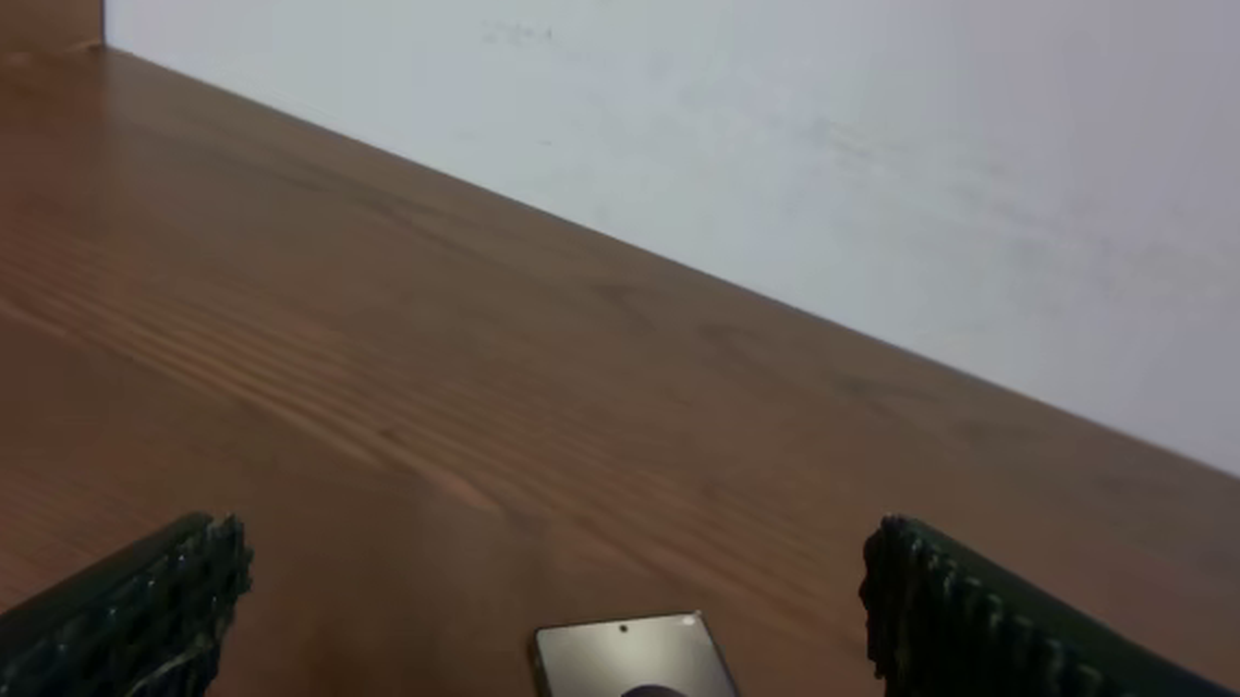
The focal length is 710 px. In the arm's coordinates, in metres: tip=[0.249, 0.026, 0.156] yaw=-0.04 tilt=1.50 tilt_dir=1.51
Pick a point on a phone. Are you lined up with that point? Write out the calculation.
Phone: pixel (641, 656)
Going straight down, the gripper lands: below the picture
Error right in the picture ≈ 0.086 m
Error up in the picture ≈ 0.103 m
Picture right, in the arm's axes = (cos(yaw), sin(yaw)) = (cos(-0.04), sin(-0.04)) = (0.999, -0.040)
Picture up, in the arm's axes = (-sin(yaw), cos(yaw)) = (0.040, 0.999)
Move = error right · picture right + error up · picture up = 0.086 · (0.999, -0.040) + 0.103 · (0.040, 0.999) = (0.090, 0.099) m
New position = tip + move = (0.249, 0.026) + (0.090, 0.099) = (0.339, 0.125) m
Distance to move = √(0.090² + 0.099²) = 0.134 m
Lined up (within 0.02 m)? 0.134 ≥ 0.02, so no
